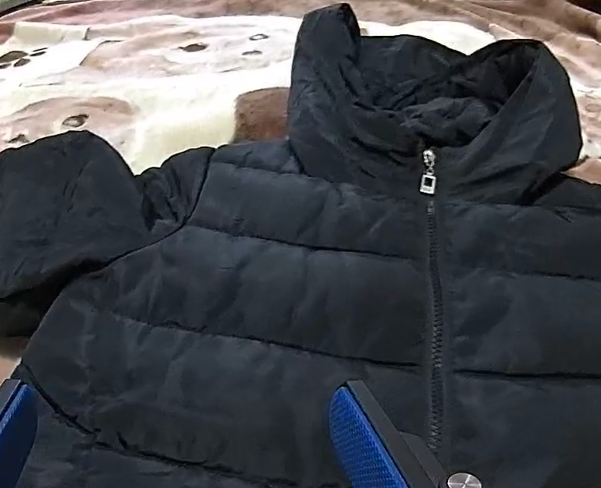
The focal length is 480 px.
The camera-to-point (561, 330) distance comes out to 262 mm.
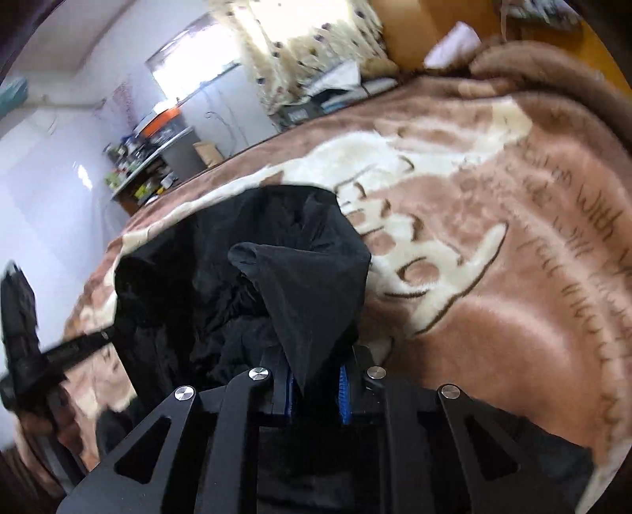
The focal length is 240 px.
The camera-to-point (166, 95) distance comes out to 1267 mm.
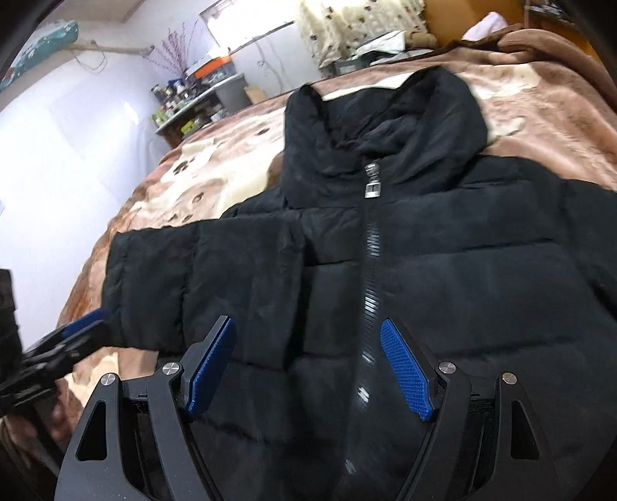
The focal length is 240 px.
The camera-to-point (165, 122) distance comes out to 1430 mm.
